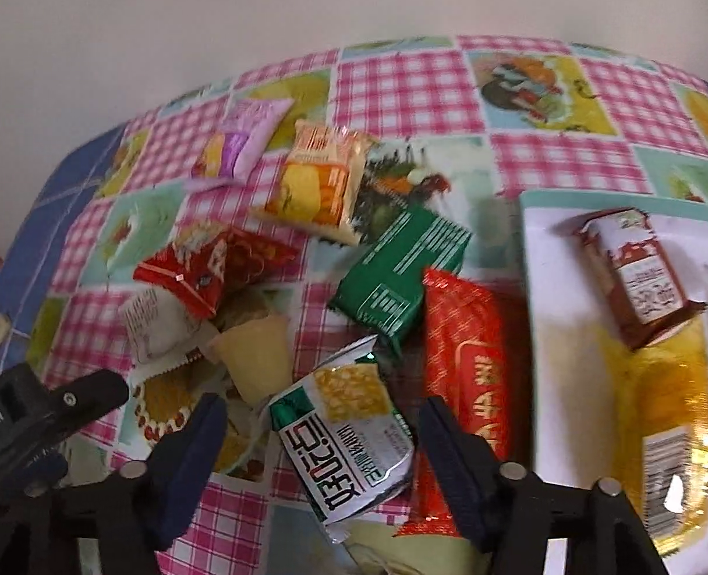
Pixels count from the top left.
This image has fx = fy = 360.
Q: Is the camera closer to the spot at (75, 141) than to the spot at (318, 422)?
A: No.
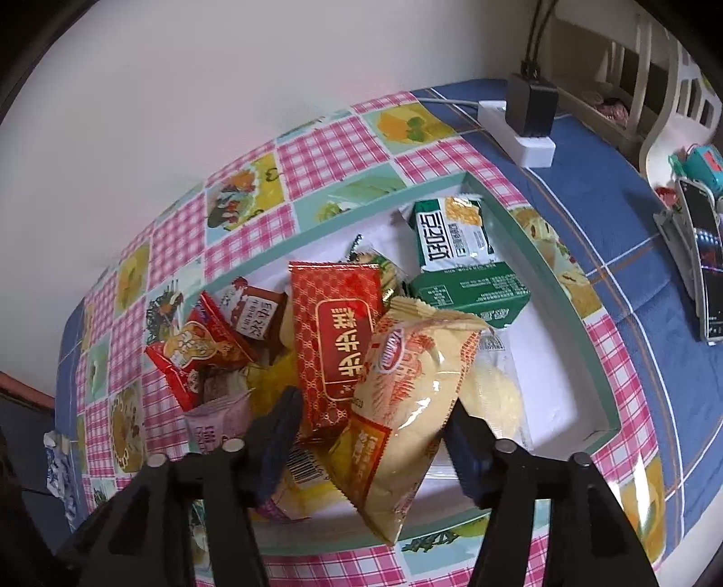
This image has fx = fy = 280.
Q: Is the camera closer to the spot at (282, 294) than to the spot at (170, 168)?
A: Yes.
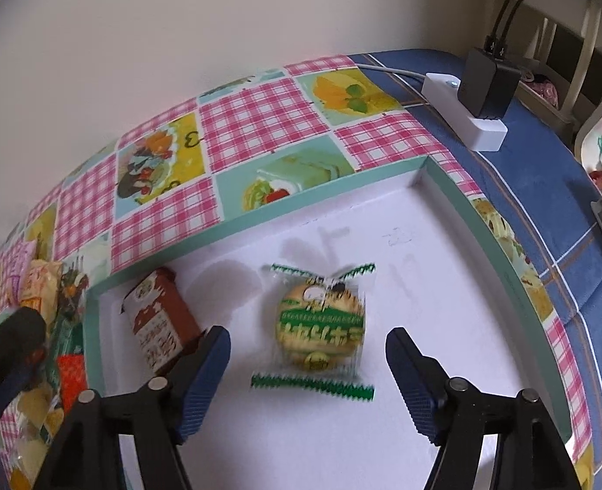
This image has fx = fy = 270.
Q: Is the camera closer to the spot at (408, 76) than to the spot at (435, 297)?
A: No.
